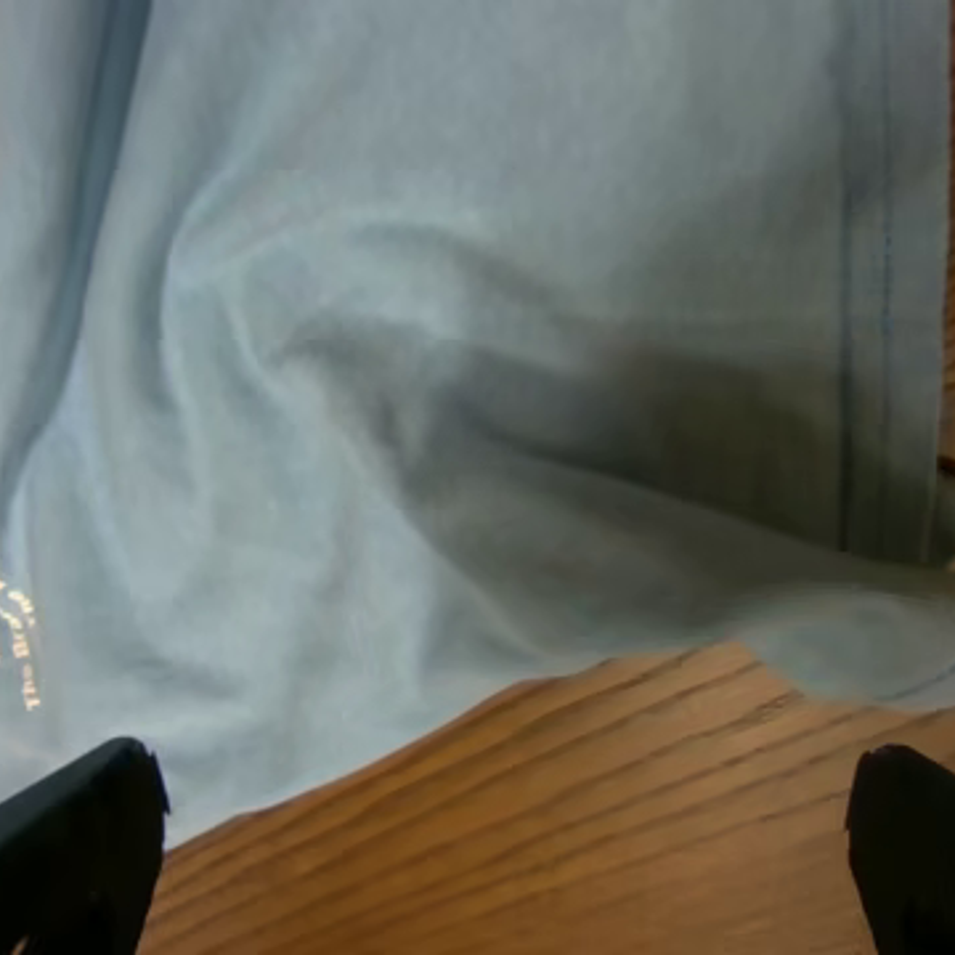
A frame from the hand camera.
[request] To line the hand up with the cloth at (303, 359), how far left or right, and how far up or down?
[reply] Relative to where the gripper currently aims, the cloth lies 0.042 m left and 0.019 m up.
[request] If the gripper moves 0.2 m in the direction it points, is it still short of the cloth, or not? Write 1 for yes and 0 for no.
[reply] 0
